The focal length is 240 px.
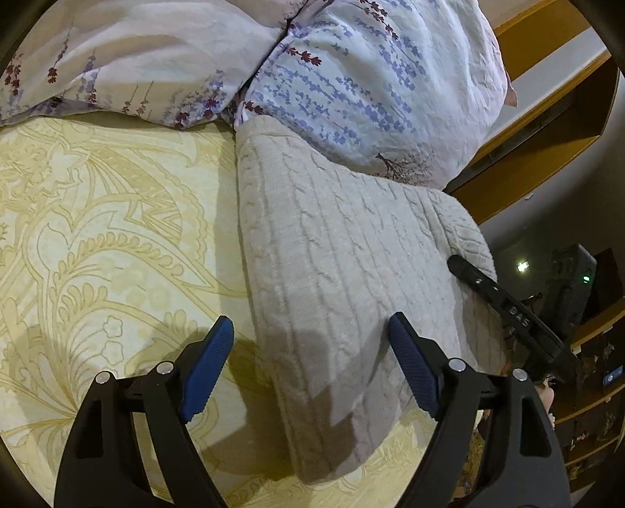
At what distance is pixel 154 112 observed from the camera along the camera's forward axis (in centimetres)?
13.8

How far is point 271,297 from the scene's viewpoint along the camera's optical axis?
0.120 metres

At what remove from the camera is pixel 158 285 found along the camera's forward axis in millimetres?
110

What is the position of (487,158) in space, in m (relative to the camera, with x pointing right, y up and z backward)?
(1.197, 0.644, -1.213)

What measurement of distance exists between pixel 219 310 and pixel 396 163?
10.20 inches

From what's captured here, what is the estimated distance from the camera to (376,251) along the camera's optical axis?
0.149 m

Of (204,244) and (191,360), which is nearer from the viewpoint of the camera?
(191,360)

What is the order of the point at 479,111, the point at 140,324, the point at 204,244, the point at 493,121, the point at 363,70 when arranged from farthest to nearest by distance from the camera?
the point at 493,121 > the point at 479,111 > the point at 363,70 > the point at 204,244 > the point at 140,324

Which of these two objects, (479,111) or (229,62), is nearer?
(229,62)

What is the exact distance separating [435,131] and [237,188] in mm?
243

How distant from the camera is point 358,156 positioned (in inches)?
9.78

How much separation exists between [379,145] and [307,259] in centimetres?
18.5

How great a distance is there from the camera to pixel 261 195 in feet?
0.469

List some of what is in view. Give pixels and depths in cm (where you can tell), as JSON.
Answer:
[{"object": "bed", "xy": [98, 235]}, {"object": "pillows", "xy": [352, 78], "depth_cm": 17.6}, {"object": "sweater", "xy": [332, 250], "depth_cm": 13.5}]

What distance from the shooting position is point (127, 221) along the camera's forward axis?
0.110 metres

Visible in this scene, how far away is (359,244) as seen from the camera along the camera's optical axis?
14.6 centimetres

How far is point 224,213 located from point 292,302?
85mm

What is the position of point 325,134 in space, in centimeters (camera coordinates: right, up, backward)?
(1.4, 11.4, -21.1)
